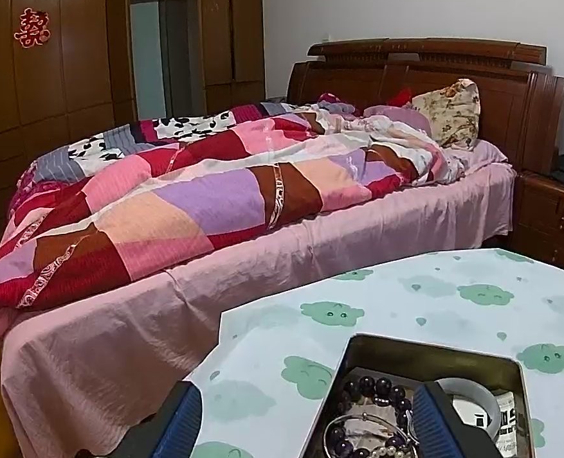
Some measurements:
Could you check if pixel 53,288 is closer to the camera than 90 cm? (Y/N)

Y

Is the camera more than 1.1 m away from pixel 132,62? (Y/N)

Y

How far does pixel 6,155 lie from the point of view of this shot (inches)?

That's 98.2 in.

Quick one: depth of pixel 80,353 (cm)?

Roughly 69.5 cm.

